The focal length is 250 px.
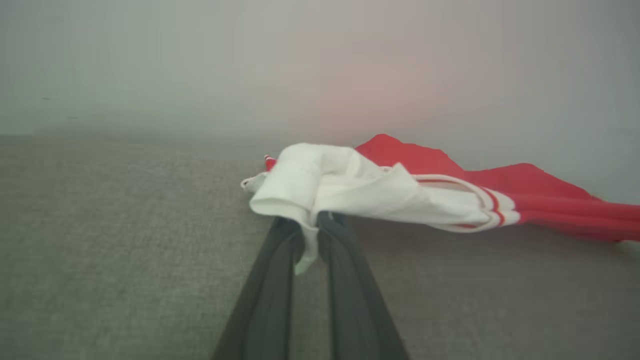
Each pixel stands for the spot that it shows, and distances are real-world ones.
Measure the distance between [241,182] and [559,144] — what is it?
48.4 centimetres

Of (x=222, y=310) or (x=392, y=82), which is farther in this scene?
(x=392, y=82)

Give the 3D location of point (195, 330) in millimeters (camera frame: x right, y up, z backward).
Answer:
(-62, -80, -119)

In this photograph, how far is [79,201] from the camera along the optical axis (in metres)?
0.16

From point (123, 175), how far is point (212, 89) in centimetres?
18.9

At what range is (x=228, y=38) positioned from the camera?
30.5cm

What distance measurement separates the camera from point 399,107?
0.35 m

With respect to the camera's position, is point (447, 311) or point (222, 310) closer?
point (222, 310)

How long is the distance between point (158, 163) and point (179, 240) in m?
0.08

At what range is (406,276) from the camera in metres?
0.17

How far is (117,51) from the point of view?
0.29 m

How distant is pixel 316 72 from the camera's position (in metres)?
0.33

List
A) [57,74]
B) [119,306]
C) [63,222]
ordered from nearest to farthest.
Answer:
[119,306] < [63,222] < [57,74]

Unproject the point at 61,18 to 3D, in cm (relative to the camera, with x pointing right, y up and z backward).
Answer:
(-28.9, 17.0, -25.4)

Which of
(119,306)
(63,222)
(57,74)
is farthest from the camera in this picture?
(57,74)

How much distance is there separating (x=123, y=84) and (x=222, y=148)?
0.469ft

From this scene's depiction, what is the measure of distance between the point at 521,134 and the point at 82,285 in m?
0.52

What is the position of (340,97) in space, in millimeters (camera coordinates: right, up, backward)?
(31, 104, -349)

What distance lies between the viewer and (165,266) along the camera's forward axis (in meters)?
0.14

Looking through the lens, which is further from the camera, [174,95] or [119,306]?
[174,95]

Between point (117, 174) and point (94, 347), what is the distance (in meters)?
0.12

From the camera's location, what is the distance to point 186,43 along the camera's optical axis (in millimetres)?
309

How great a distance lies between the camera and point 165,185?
7.19 inches
